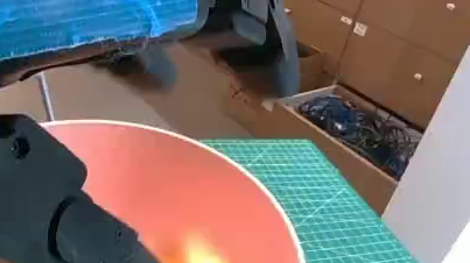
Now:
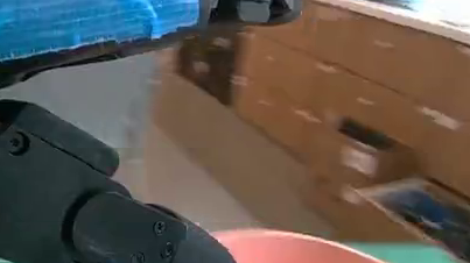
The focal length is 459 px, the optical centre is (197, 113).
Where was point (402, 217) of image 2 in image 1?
[313, 120]
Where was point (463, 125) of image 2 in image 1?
[371, 30]
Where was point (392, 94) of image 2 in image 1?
[310, 2]
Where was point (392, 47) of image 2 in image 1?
out of view
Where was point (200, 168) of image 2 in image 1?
[121, 79]
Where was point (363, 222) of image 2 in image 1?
[277, 127]
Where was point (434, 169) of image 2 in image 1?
[345, 75]
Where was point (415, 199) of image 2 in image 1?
[326, 104]
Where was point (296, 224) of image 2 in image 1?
[215, 131]
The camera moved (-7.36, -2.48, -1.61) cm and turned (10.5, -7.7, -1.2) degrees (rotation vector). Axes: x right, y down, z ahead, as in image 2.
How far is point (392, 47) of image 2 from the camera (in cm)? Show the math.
In image 1: out of view, so can't triangulate
Depth by eye ≈ 184.3 cm
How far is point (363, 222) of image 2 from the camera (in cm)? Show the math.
In image 1: (277, 127)
Lens distortion: small
Corrected for the turn = (277, 127) rotated by (-10.5, 7.7, 1.2) degrees = (344, 217)
Shift in x = 344 - 363 = -19 px
Pixels from centre = 344 - 197 = 147 px
Depth = (focal length * move right - pixels from centre * move ahead) / shift = (459 * (-7.36) - 147 * (-1.61)) / (-19) = (-3378.24 - (-236.67)) / (-19) = -3141.57 / (-19) = 165.3 cm
